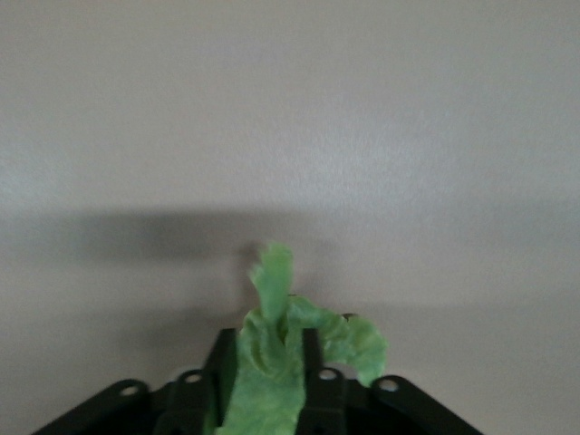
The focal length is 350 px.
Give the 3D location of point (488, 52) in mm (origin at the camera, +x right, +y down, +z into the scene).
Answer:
(110, -94, 195)

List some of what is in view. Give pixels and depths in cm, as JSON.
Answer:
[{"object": "green leaf", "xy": [272, 299], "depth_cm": 16.2}]

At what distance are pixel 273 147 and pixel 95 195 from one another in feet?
0.328

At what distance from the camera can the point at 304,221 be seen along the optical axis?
0.195 m

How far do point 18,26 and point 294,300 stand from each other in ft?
0.662

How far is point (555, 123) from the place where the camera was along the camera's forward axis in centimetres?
19.9

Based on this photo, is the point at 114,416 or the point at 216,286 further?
the point at 216,286

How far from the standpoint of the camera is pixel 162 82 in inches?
7.40

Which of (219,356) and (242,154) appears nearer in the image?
(219,356)

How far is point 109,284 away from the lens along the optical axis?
0.630 ft

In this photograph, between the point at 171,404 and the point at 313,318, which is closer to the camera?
the point at 171,404

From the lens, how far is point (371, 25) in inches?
7.53

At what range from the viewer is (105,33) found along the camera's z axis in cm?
18.5

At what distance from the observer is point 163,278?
0.193m

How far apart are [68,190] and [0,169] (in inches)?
1.46

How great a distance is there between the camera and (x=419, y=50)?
0.633ft

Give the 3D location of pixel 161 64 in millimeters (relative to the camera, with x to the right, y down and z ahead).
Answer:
(-70, -83, 187)

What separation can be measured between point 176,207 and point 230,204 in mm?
30
